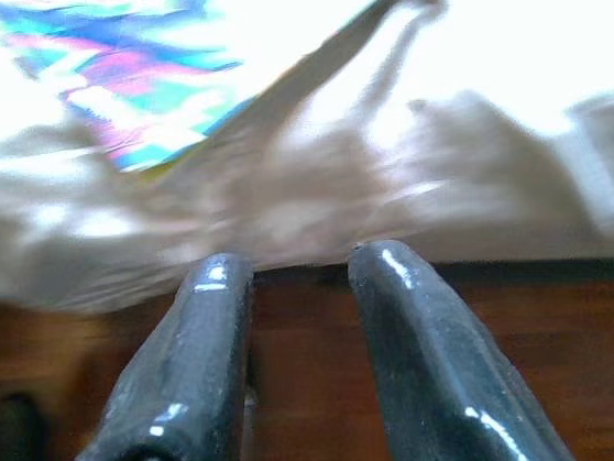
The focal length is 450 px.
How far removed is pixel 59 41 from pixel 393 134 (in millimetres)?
188

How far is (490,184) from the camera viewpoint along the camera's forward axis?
0.880 ft

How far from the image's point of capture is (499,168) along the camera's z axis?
26.4cm

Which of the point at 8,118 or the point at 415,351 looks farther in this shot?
the point at 8,118

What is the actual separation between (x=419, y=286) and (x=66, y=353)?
3.081ft

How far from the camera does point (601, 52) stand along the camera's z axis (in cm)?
25.9

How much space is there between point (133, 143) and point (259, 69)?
7.9 cm

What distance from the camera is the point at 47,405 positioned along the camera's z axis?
0.84 metres

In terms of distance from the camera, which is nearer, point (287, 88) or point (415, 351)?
point (415, 351)

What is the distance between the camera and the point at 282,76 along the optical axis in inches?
9.11

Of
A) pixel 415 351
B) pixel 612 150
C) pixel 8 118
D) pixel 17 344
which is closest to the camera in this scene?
pixel 415 351

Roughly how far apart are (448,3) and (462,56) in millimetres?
31

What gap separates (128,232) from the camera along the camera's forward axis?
25.3cm

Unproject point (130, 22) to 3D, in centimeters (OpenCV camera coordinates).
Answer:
(-9.5, -11.2, 23.3)

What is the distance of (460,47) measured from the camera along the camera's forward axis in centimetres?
25.1

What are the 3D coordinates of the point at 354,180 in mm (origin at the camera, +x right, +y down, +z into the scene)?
(27, -29, 259)

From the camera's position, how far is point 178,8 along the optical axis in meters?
0.24
